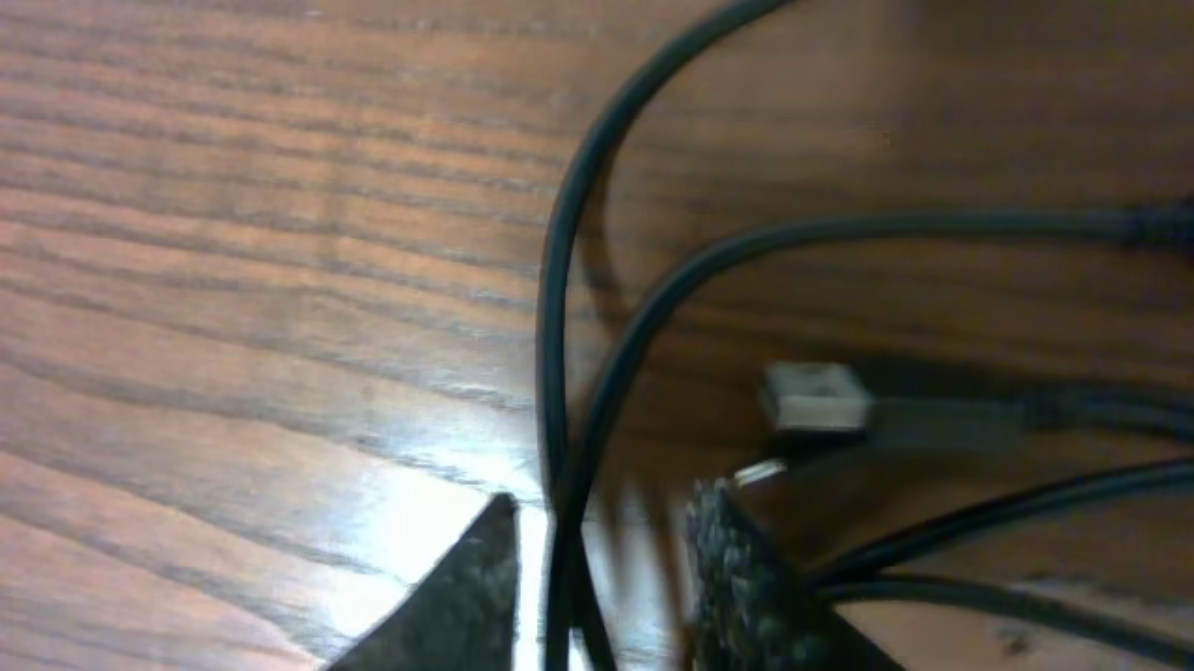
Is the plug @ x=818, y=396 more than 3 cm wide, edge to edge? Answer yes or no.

No

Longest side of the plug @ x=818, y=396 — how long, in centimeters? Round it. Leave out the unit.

4

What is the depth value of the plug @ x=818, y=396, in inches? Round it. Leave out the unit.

4

